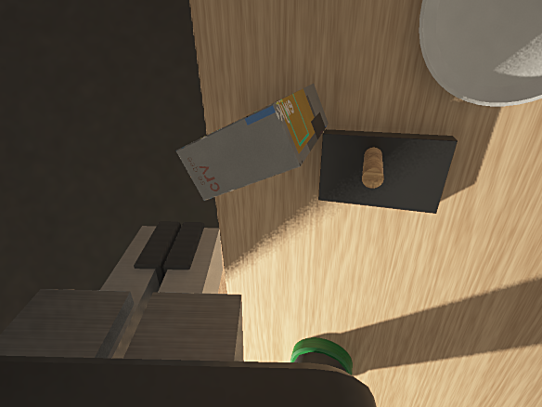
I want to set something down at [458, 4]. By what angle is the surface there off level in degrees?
0
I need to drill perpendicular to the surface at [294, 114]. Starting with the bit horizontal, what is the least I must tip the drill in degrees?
0
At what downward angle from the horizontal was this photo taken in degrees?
59
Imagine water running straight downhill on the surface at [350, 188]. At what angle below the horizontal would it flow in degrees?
0
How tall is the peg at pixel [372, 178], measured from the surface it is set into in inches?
2
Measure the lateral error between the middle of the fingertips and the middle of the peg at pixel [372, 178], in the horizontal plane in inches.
3
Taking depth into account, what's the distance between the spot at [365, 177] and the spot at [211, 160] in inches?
4
